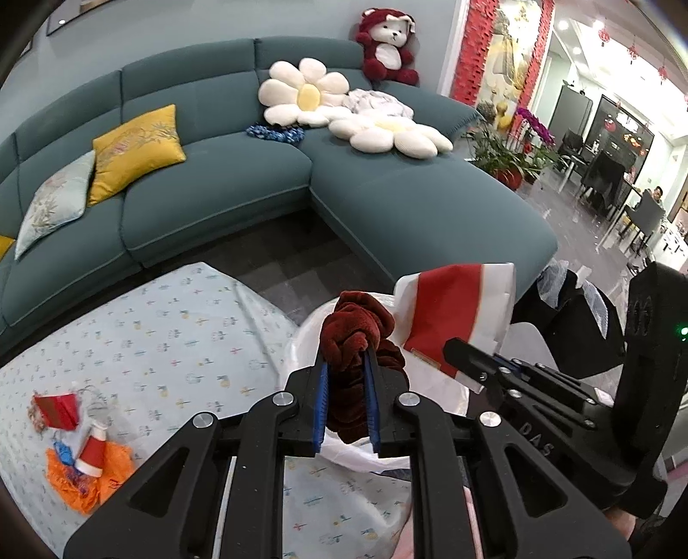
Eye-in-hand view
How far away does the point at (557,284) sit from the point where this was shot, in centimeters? 76.3 cm
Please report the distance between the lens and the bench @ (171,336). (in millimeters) 343 mm
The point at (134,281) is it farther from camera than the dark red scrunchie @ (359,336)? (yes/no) yes
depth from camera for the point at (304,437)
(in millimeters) 65 mm
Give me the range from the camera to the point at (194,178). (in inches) 28.3 in
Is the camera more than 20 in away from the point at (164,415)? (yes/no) no
